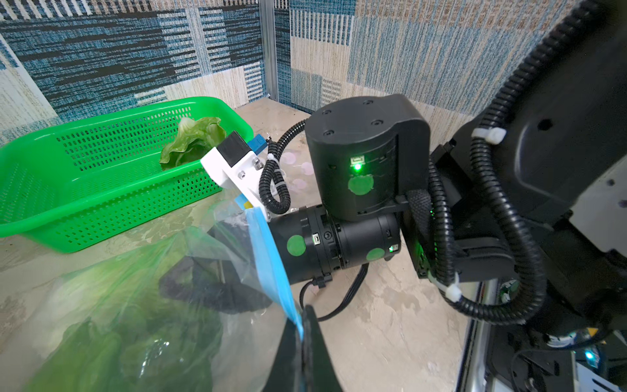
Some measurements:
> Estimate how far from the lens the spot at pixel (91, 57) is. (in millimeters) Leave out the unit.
440
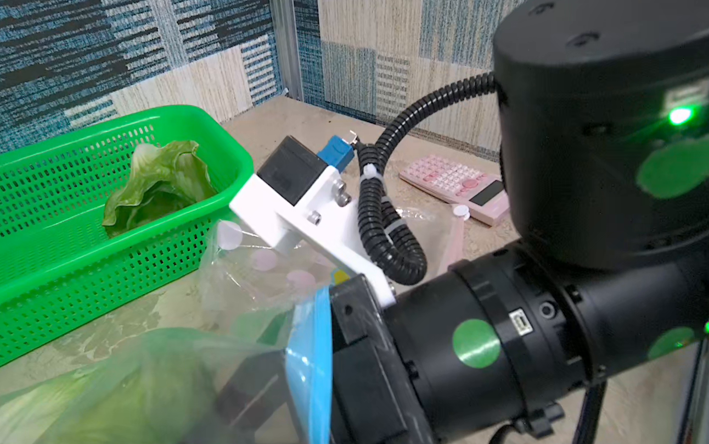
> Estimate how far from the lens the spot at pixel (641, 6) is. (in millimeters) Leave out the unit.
90
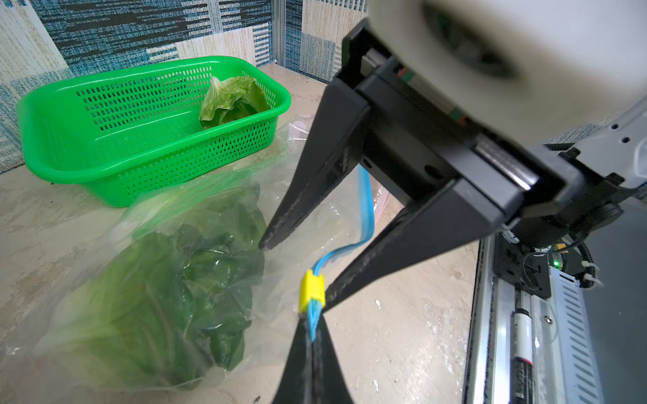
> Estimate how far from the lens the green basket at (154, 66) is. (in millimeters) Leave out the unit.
447
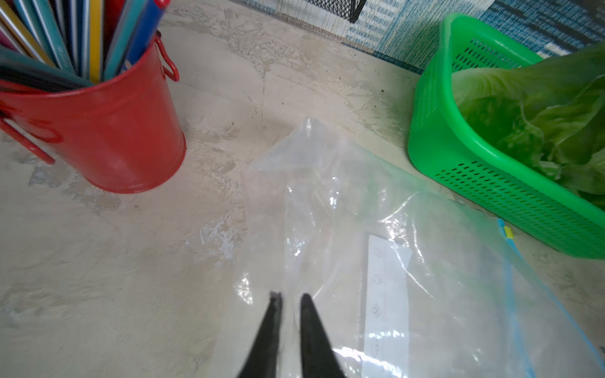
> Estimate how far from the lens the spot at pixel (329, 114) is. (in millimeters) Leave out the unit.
294
